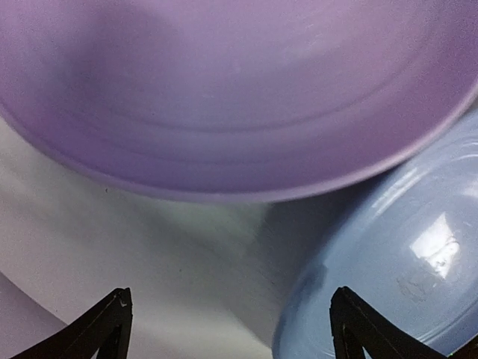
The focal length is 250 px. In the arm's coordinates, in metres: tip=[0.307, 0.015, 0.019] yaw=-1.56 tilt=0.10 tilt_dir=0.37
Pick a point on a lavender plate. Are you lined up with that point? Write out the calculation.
Lavender plate: pixel (210, 100)
Going straight down, the gripper lands at: (233, 274)
Error right in the image ≈ -0.008 m
Error up in the image ≈ 0.076 m
Image right, in the arm's axes = (cos(yaw), sin(yaw)) = (cos(-1.56), sin(-1.56)) = (0.011, -1.000)
Image up, in the arm's axes = (-sin(yaw), cos(yaw)) = (1.000, 0.011)
Move = error right × image right + error up × image up = -0.008 × (0.011, -1.000) + 0.076 × (1.000, 0.011) = (0.076, 0.009) m
New position = tip + move = (0.307, 0.015) + (0.076, 0.009) = (0.383, 0.024) m
Length of the move = √(0.076² + 0.009²) = 0.077 m
Lined up (within 0.02 m)? 0.077 ≥ 0.02, so no
